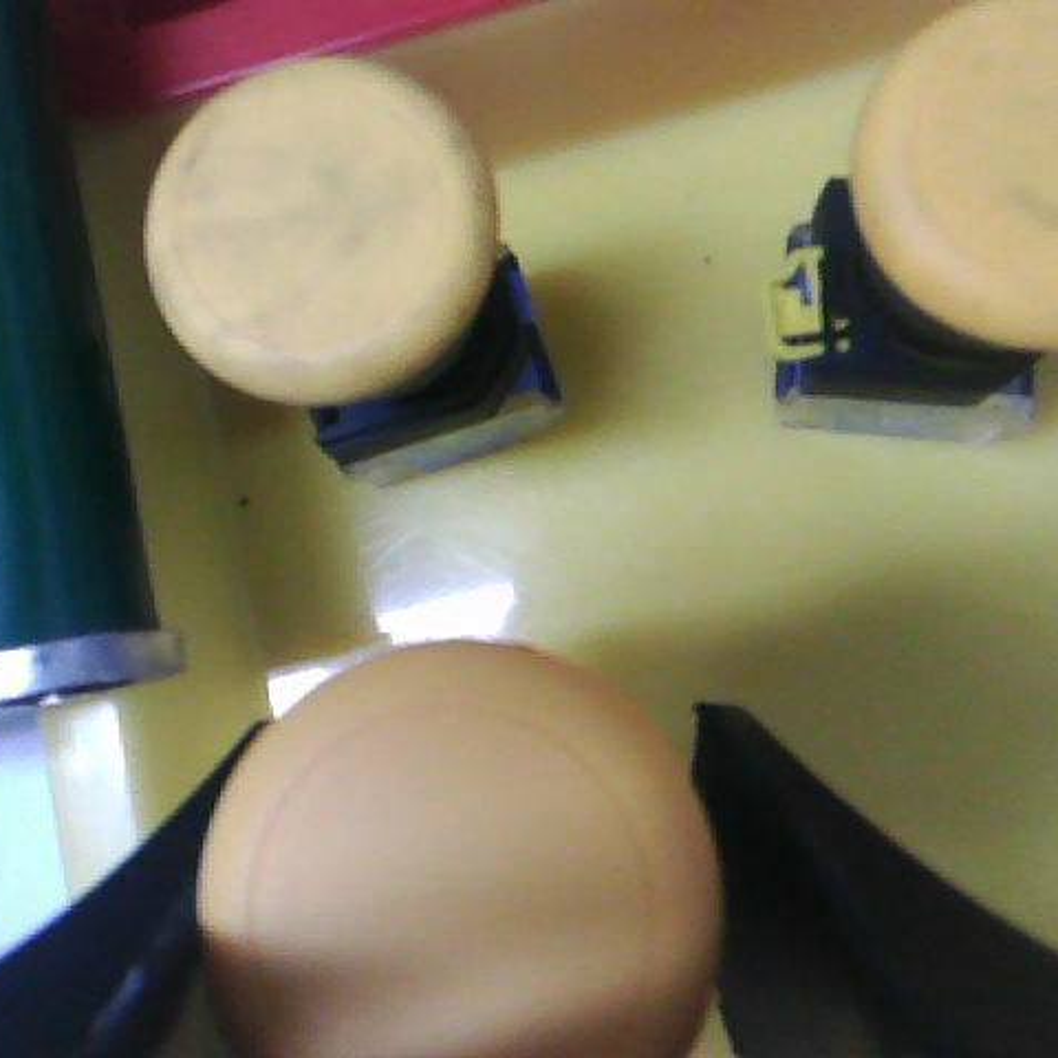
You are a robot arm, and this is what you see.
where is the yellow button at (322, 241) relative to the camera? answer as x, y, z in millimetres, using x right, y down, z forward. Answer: (-17, -27, 114)
